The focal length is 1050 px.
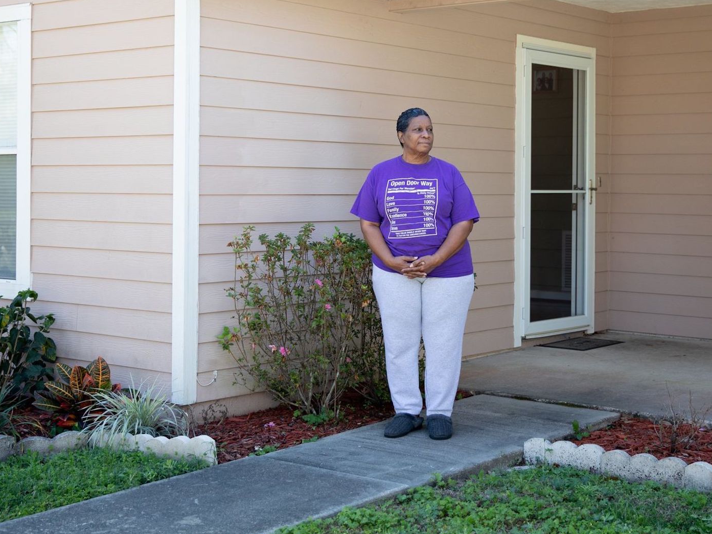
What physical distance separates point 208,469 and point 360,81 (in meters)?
2.71

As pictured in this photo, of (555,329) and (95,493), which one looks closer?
(95,493)

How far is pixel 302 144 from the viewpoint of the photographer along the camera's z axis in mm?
5991

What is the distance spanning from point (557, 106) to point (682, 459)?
377cm

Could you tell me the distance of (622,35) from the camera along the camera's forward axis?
27.1 ft

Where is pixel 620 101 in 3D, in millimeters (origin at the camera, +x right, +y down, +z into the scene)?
(2118, -1322, 8294)

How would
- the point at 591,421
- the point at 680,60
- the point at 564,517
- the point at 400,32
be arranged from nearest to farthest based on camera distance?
the point at 564,517, the point at 591,421, the point at 400,32, the point at 680,60

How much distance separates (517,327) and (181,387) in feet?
9.87

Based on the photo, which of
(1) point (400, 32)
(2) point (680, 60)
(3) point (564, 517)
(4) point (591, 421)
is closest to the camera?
(3) point (564, 517)

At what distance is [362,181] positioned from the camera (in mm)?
6397

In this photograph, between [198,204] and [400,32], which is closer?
[198,204]

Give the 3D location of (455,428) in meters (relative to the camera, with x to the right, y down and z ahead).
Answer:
(0.51, 0.83, 5.33)

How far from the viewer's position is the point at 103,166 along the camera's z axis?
5859mm

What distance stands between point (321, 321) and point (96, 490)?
5.19ft

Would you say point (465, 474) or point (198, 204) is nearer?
point (465, 474)

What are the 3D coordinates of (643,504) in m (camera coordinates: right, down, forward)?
(1.13, 0.94, 4.07)

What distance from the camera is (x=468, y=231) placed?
17.0 ft

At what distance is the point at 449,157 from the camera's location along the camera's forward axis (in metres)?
6.97

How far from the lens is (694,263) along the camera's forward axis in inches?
315

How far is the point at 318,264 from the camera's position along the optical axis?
5669 millimetres

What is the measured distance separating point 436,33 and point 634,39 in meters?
2.15

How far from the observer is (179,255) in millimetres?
5472

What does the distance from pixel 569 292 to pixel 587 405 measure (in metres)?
2.39
